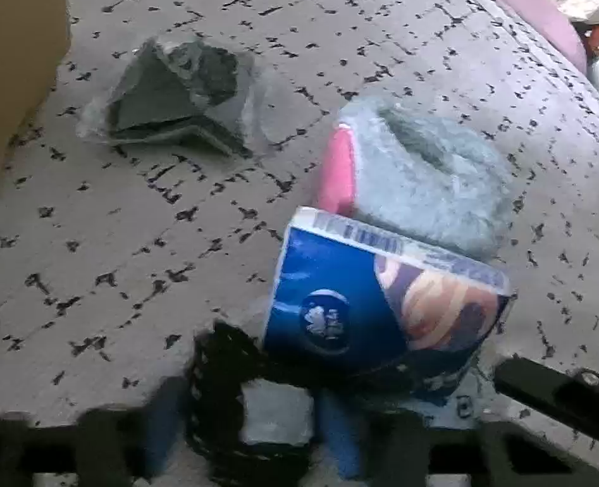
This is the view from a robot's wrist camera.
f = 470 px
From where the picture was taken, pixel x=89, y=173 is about 18.3 cm away.
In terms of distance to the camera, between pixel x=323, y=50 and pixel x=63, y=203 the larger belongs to pixel x=323, y=50.
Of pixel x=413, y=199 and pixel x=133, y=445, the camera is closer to pixel x=133, y=445.
